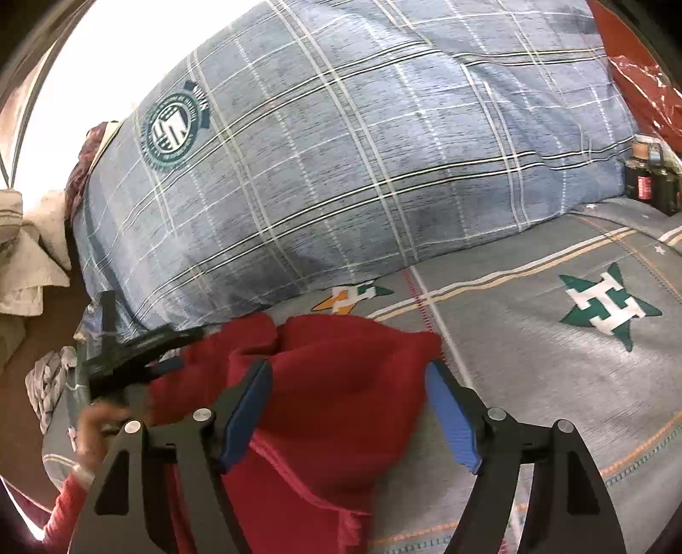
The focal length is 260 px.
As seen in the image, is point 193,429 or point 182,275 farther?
point 182,275

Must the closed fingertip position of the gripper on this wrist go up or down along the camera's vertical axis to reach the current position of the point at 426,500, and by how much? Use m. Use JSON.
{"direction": "down", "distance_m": 0.080}

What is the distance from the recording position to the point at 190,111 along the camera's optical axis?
0.922 feet

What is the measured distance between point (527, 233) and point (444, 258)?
117 mm

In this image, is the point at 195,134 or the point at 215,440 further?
the point at 195,134

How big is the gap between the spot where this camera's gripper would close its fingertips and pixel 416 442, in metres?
0.072

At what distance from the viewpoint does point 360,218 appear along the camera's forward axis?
319mm

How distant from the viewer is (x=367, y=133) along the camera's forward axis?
27.0cm

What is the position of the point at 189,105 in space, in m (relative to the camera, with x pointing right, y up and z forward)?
(-0.245, 0.295, 0.276)

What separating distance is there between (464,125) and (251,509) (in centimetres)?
42.3

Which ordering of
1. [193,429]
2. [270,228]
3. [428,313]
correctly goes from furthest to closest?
[270,228] → [428,313] → [193,429]

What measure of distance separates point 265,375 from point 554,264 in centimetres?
28.0

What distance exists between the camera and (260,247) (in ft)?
1.167

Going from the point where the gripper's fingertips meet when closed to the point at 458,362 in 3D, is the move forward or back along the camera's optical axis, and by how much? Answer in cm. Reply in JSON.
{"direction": "forward", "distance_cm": 5.6}

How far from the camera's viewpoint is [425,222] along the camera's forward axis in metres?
0.308

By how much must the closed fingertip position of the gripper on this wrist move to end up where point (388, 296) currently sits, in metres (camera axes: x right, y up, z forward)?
(0.048, 0.034, 0.170)

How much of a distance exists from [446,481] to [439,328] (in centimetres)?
13.8

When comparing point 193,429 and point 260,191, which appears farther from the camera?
point 260,191

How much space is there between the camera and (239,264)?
37.0 cm

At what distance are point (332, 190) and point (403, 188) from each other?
0.087m

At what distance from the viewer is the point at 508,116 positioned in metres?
0.217

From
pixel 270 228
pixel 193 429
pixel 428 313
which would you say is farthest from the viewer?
pixel 270 228

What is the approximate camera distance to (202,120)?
0.945 feet

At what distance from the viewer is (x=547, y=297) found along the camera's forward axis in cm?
18.6

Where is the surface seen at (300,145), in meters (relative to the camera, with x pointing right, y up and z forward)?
(-0.058, 0.189, 0.291)

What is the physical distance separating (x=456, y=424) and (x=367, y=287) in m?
0.265

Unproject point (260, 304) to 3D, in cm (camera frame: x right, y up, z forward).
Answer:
(-13.4, -1.6, 39.7)
